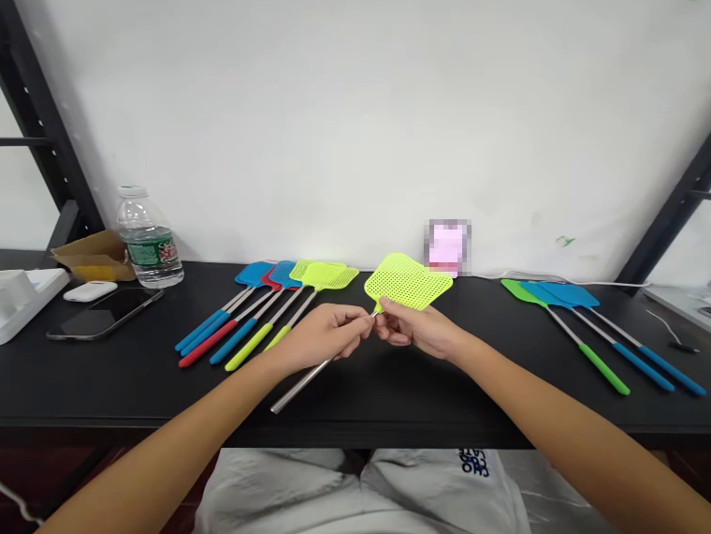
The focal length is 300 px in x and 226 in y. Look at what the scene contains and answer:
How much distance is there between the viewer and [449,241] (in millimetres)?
593

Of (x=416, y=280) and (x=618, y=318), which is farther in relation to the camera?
(x=618, y=318)

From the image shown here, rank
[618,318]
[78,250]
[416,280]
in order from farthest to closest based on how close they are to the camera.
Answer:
[78,250], [618,318], [416,280]

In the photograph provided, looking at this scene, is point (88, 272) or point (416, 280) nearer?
point (416, 280)

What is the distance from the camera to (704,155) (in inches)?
17.04

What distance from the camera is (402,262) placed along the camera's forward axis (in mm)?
417

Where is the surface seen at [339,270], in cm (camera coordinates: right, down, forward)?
(-2.9, 0.7, 63.5)

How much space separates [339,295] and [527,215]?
17.04 inches

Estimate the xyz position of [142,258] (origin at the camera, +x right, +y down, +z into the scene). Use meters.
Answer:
(-0.342, -0.022, 0.540)

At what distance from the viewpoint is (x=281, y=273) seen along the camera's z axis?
2.038 ft

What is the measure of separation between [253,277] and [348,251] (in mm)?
193

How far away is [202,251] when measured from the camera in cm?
68.7

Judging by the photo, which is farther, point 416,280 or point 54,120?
point 54,120

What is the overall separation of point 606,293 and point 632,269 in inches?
3.77

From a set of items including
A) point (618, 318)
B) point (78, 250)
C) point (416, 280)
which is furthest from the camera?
point (78, 250)

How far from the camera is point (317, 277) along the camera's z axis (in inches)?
23.87

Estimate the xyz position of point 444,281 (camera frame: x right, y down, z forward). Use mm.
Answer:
(122, 27, 400)

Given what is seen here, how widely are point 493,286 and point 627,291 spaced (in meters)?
0.344

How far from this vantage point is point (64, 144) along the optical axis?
547mm

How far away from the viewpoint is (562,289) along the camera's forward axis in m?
0.606

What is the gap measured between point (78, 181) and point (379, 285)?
60.4 cm

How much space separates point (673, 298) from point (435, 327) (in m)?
0.670

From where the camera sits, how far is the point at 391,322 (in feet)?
1.343
